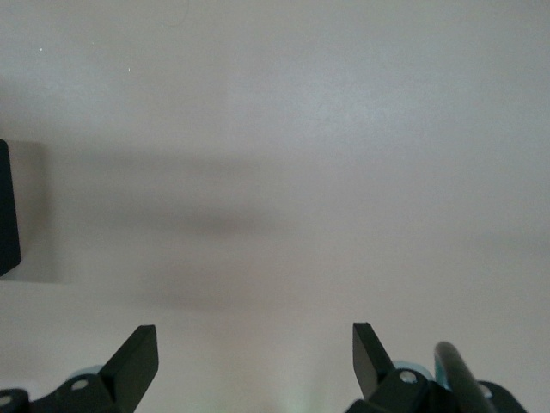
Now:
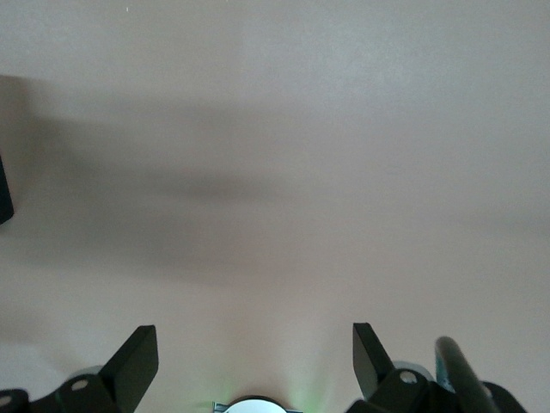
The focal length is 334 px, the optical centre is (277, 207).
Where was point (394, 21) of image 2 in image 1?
[354, 70]
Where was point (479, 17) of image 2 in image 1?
[425, 65]
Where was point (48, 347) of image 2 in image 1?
[46, 382]
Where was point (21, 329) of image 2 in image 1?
[20, 364]
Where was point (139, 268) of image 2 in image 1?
[136, 298]
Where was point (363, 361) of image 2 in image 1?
on the gripper
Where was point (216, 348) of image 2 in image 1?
[211, 376]
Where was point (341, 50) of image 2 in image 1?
[311, 95]
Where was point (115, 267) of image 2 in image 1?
[114, 297]
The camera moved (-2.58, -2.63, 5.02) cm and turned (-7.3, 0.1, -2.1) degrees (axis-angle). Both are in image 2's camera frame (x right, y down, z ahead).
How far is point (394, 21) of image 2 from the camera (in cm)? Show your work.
Match in image 1: (354, 70)
Lens distortion: small
With the camera's turn undone = (354, 70) rotated by (7.3, -0.1, 2.1) degrees = (364, 21)
Disparity in x = 364 - 394 = -30 px
Pixels from centre = 364 - 277 = 87 px
Depth = (focal length * move right - pixels from centre * move ahead) / disparity = (334 * (-2.58) - 87 * 5.02) / (-30) = (-861.72 - 436.74) / (-30) = -1298.46 / (-30) = 43.3 cm
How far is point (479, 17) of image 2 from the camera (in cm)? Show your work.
Match in image 1: (425, 65)
Lens distortion: small
With the camera's turn undone = (425, 65) rotated by (7.3, -0.1, 2.1) degrees = (440, 18)
Disparity in x = 440 - 479 = -39 px
Pixels from centre = 440 - 277 = 163 px
Depth = (focal length * move right - pixels from centre * move ahead) / disparity = (334 * (-2.58) - 163 * 5.02) / (-39) = (-861.72 - 818.26) / (-39) = -1679.98 / (-39) = 43.1 cm
